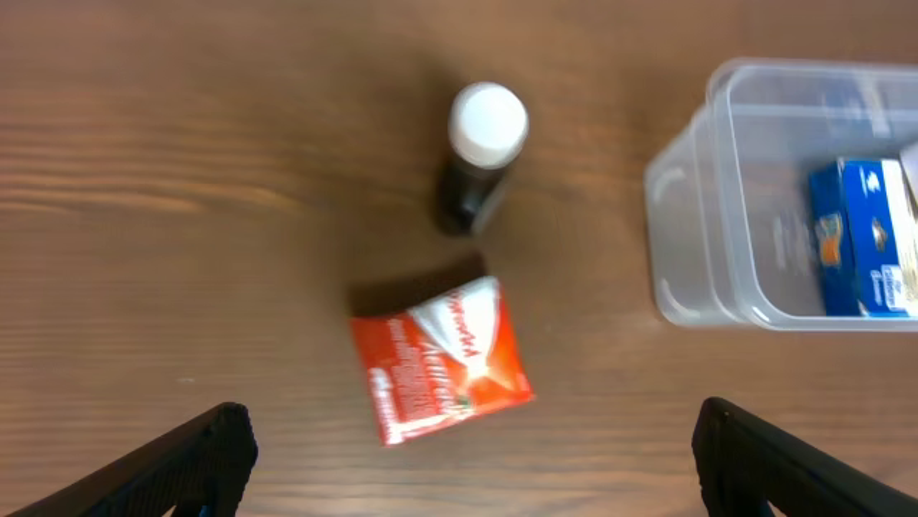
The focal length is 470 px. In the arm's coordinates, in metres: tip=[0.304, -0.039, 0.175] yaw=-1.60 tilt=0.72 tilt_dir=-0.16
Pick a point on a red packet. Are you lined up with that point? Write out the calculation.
Red packet: pixel (441, 358)
Where the gripper would land, going straight down: (427, 399)
Offset right in the image ≈ 0.007 m
Offset up in the image ≈ 0.021 m
Image right, in the arm's axes = (cos(yaw), sin(yaw)) = (cos(-1.60), sin(-1.60)) = (-0.029, -1.000)
Image up, in the arm's axes = (-sin(yaw), cos(yaw)) = (1.000, -0.029)
Move = offset right × image right + offset up × image up = 0.007 × (-0.029, -1.000) + 0.021 × (1.000, -0.029) = (0.021, -0.008) m
New position = tip + move = (0.304, -0.039) + (0.021, -0.008) = (0.325, -0.047) m
Distance to move = √(0.021² + (-0.008)²) = 0.022 m
Lined up (within 0.02 m)? 0.022 ≥ 0.02, so no
